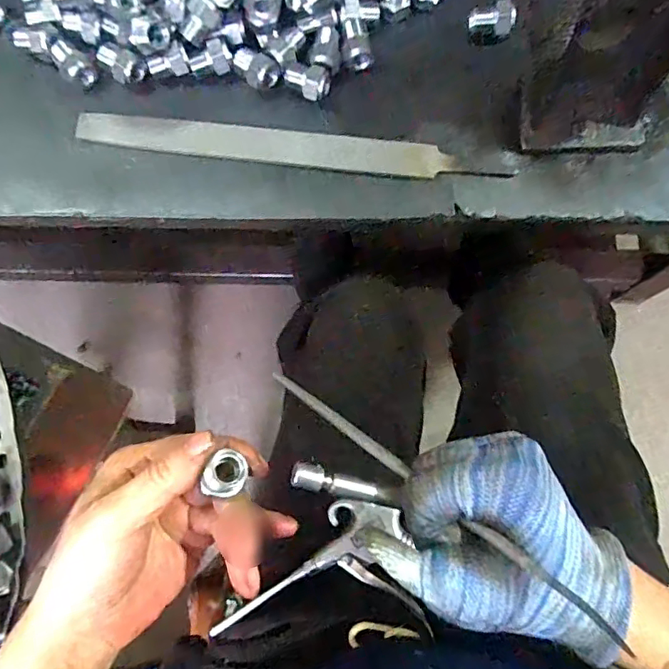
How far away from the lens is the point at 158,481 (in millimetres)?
250

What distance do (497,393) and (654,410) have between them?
25.50 inches

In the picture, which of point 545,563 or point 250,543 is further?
point 250,543

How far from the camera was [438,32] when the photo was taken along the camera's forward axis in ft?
1.315

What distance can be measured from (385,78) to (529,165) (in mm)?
123

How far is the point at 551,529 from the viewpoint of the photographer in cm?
22.0

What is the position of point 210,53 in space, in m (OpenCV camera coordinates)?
(-0.085, -0.191, 0.375)

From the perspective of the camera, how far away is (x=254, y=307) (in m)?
1.005

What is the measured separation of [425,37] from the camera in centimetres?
39.9

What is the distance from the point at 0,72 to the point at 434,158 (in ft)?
1.111

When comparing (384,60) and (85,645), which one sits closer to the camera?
(85,645)

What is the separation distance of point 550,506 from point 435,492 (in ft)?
0.156

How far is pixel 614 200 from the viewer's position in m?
0.374

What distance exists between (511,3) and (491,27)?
18 millimetres

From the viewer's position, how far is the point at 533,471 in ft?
0.750

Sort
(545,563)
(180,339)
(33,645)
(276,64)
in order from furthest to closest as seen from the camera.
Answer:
(180,339)
(276,64)
(33,645)
(545,563)

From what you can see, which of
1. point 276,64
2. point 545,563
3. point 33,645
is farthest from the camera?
point 276,64

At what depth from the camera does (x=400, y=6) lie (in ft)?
1.283

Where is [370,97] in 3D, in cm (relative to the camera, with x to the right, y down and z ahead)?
(2.6, -17.4, 40.4)

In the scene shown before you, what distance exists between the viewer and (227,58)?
377 millimetres

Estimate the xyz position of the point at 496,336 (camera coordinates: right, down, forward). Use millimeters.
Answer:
(134, 1, 456)

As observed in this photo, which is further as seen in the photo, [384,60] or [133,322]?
[133,322]

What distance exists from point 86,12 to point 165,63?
6.7 cm
